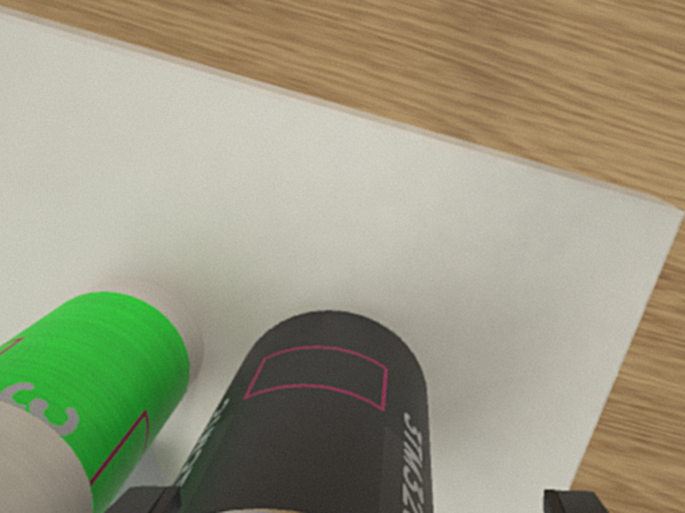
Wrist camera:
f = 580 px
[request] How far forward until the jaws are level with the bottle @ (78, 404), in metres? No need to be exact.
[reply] I'd say 0.04 m.
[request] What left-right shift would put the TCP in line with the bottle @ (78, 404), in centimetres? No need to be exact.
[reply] Something like 8 cm left.
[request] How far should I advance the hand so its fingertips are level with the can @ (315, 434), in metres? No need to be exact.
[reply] 0.03 m more.
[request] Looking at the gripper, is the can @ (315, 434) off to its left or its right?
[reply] For the can @ (315, 434), it's left.
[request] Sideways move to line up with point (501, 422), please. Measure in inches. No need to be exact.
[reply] Close to 2 in right.
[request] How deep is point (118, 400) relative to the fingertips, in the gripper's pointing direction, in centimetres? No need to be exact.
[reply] 5 cm more.
